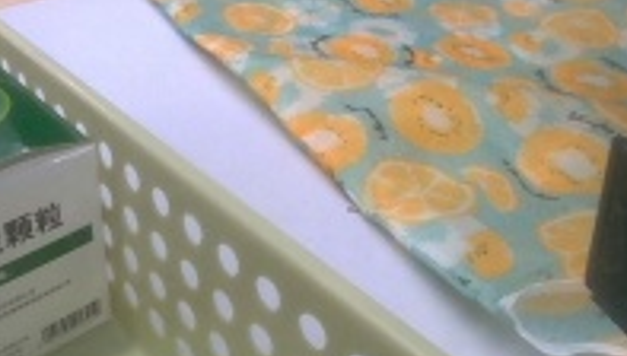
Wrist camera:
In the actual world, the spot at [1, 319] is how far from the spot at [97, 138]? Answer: 6.2 centimetres.
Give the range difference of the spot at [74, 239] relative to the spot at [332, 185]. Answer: -11.3 centimetres.
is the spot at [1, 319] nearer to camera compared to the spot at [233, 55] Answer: Yes.
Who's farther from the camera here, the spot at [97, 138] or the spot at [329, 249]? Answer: The spot at [329, 249].
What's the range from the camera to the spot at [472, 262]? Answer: 28.9 centimetres.
